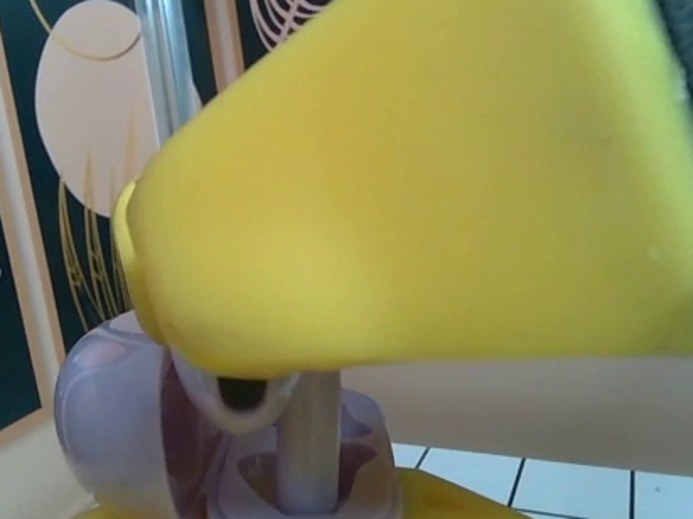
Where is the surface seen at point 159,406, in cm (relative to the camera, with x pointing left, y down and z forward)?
(2.1, 1.6, 7.2)

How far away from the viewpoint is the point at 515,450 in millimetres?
768

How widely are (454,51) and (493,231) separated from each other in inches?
0.44

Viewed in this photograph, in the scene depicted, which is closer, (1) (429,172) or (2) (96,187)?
(1) (429,172)

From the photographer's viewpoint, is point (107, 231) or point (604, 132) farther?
point (107, 231)

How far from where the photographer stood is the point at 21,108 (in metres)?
0.637

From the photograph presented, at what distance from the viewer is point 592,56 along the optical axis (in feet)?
0.128

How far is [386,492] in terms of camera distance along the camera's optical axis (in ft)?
0.255

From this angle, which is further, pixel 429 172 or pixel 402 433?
pixel 402 433

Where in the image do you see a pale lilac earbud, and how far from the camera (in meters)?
(312, 445), 0.074 meters

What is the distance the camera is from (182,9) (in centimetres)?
81.0

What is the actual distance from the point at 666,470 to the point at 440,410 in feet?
0.801

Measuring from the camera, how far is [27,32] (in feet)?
2.118

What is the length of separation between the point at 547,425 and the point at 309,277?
0.765 meters

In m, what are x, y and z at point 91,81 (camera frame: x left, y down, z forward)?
(0.285, -0.199, 0.725)

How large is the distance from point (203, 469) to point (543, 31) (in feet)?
0.201

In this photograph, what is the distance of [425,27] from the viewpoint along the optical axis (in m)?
0.041

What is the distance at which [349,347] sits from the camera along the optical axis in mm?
45
